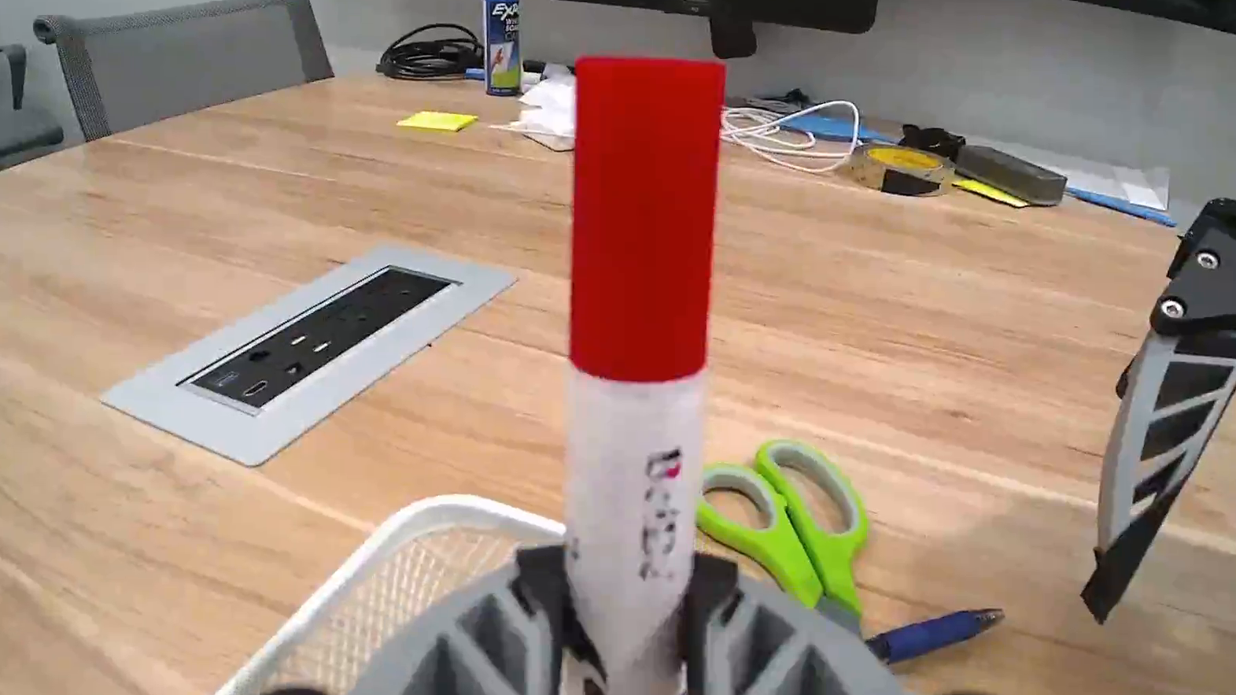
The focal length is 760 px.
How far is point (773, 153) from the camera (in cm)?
88.5
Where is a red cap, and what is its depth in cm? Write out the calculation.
Location: (647, 115)
Edges: (643, 381), (650, 59)
Span in pixels = √((650 - 643)² + (381 - 59)²) = 322 px
True span ≈ 3.5 cm
Depth = focal length · true span / span in pixels = 760 · 3.5 / 322 = 8.3 cm
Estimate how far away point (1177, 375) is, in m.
0.162
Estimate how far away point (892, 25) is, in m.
1.025
